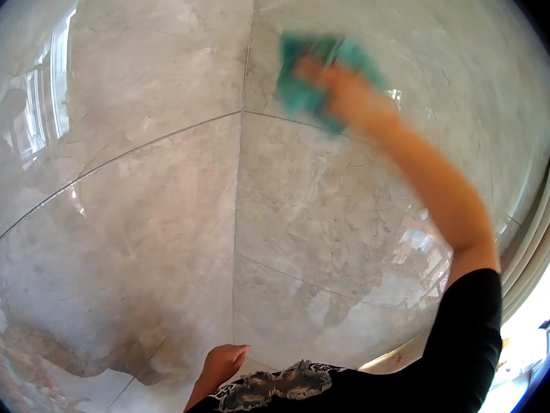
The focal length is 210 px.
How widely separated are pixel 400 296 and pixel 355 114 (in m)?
0.464

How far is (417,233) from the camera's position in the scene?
35.7 centimetres

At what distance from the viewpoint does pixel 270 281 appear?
60.9 centimetres

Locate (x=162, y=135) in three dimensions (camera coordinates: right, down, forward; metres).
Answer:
(-0.135, -0.085, 0.218)

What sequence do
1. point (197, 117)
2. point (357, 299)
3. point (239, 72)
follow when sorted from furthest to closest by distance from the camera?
point (357, 299)
point (239, 72)
point (197, 117)

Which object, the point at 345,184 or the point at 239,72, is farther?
the point at 345,184

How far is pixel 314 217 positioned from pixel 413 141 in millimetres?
255

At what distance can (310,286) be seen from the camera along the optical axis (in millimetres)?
556

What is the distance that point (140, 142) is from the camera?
0.188m

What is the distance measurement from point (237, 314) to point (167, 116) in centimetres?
86.2

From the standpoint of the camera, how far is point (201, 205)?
35.9cm

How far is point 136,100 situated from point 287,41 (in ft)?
0.816

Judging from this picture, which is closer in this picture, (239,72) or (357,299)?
(239,72)

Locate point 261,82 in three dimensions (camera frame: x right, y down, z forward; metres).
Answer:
(-0.021, -0.223, 0.334)

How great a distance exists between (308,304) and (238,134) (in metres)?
0.521

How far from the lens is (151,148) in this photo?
0.684 feet

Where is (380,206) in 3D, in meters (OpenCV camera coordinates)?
(0.203, 0.001, 0.371)

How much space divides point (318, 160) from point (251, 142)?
13.7cm

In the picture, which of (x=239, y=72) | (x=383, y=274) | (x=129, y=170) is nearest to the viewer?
(x=129, y=170)

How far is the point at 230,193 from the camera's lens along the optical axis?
0.458 metres

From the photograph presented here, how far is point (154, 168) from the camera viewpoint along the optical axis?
0.226 meters

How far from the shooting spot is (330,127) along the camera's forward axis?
0.329 meters
